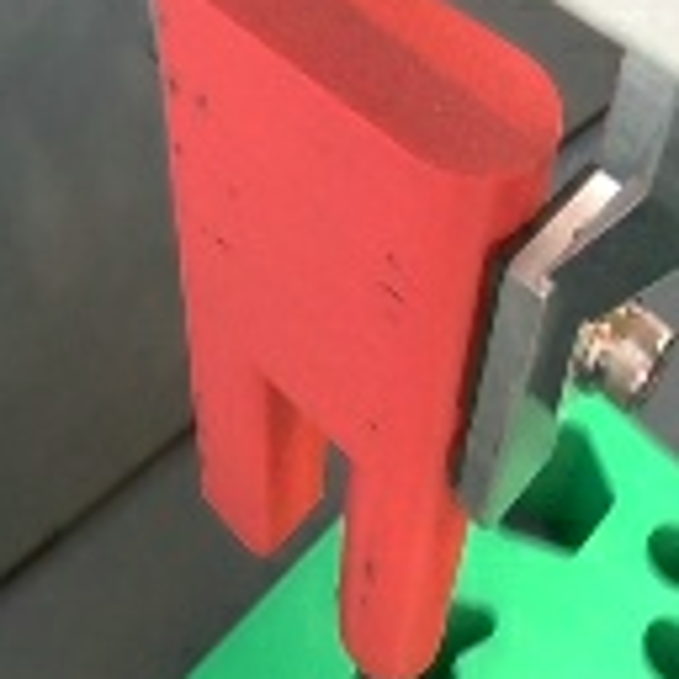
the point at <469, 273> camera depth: 12.3 centimeters.
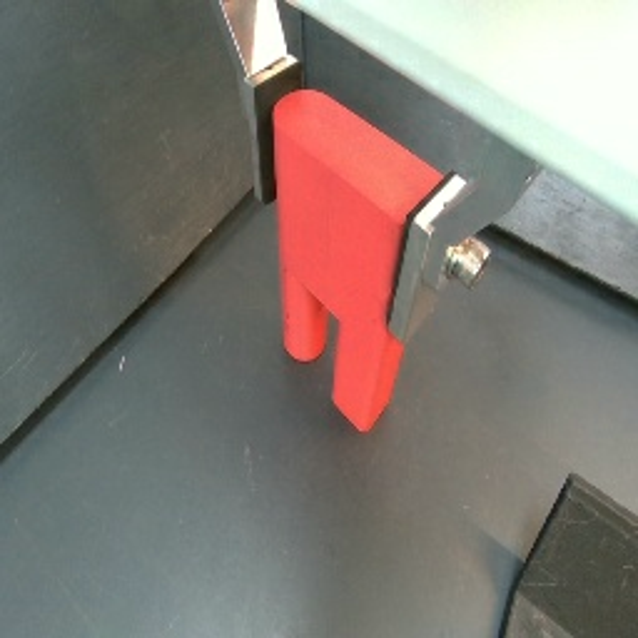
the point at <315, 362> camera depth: 20.9 centimeters.
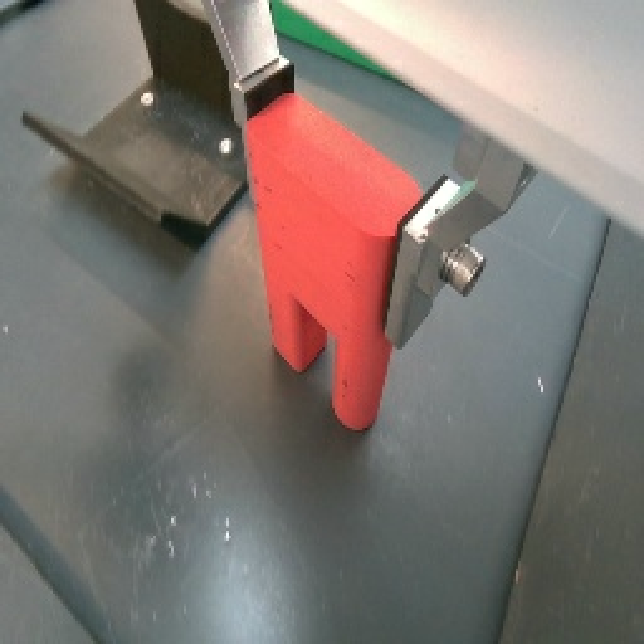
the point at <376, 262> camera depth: 12.0 centimeters.
